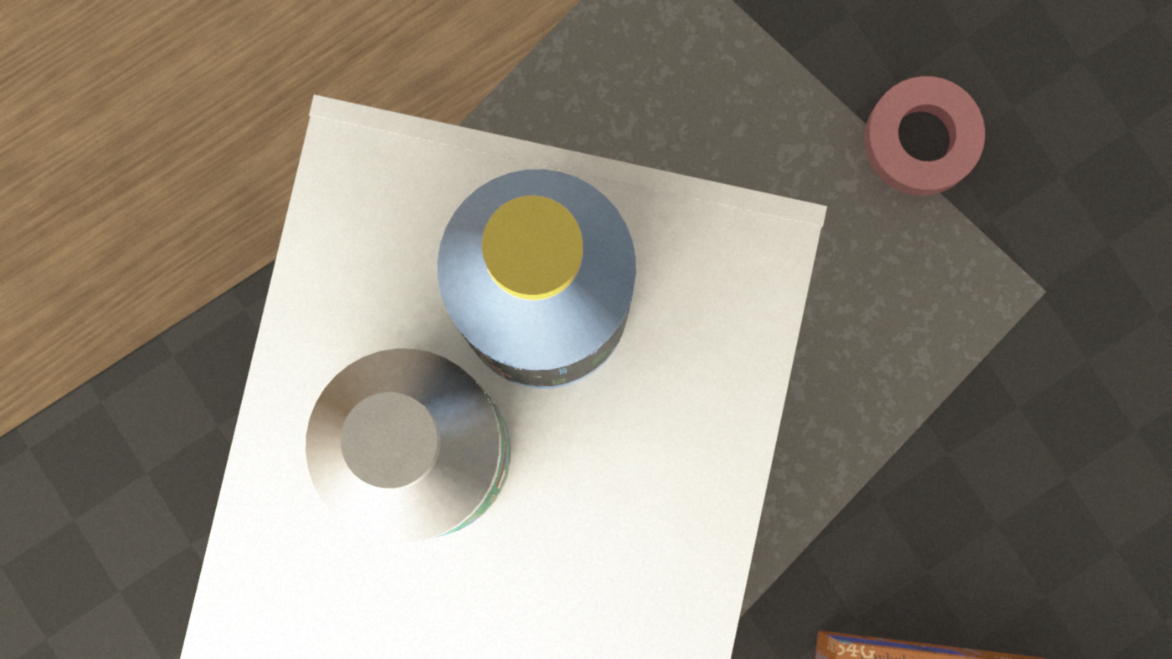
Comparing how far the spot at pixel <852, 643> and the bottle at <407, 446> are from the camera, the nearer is the bottle at <407, 446>.
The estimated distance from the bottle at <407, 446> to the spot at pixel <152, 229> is 1.290 m.
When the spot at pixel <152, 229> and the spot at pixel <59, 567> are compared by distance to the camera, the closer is the spot at pixel <59, 567>.
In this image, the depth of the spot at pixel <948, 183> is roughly 1.002 m.
